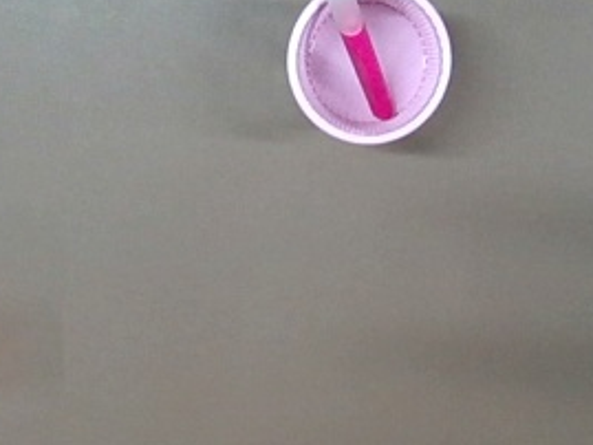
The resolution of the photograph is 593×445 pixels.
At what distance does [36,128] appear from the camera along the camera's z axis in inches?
23.26

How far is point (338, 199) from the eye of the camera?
584mm

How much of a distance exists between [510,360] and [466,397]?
0.041 metres

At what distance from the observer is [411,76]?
558 millimetres

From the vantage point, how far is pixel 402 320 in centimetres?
59.5

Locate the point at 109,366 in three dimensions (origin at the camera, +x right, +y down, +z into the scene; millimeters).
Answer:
(-135, 105, 617)

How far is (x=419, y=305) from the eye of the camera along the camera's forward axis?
59.2cm

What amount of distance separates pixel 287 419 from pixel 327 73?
0.807 feet

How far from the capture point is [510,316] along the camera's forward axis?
589 mm

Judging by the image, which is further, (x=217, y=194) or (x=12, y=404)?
(x=12, y=404)

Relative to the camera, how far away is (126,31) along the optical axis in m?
0.575

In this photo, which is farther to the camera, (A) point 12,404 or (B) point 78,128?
(A) point 12,404

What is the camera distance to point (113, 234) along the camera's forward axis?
1.967 ft

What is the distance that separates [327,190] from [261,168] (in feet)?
0.154

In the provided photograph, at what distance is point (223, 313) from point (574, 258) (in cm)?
24.6

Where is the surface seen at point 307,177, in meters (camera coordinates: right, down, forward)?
(0.008, -0.030, 0.583)

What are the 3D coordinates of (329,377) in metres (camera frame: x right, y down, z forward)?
(0.024, 0.112, 0.606)

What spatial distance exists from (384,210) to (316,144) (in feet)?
0.210

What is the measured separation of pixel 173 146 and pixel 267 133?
65mm

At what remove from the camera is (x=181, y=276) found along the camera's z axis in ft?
1.972
